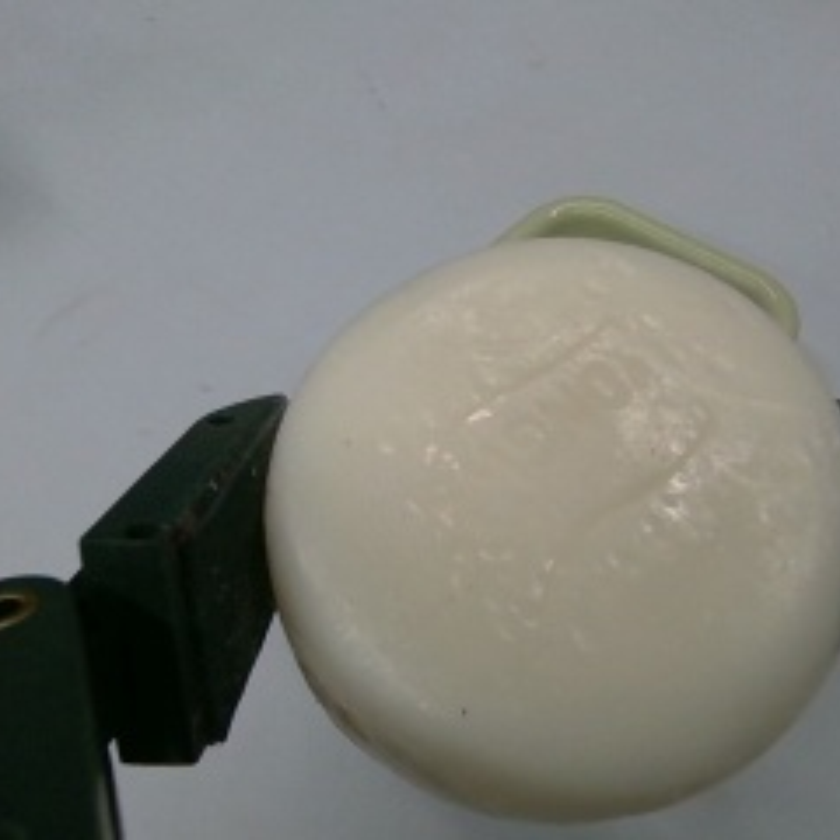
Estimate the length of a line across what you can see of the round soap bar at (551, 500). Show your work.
Real size ≈ 5.9 cm
Edge pixels: (437, 272), (695, 789)
Size in pixels = √((695 - 437)² + (789 - 272)²) = 578 px
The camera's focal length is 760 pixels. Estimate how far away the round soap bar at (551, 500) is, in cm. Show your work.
Depth = focal length · real size / size in pixels = 760 · 5.9 / 578 = 7.8 cm
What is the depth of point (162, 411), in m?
0.237
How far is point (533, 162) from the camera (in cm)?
29.1
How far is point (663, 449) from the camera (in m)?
0.075
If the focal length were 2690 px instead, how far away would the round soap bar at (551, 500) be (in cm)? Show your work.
Depth = focal length · real size / size in pixels = 2690 · 5.9 / 578 = 27.5 cm
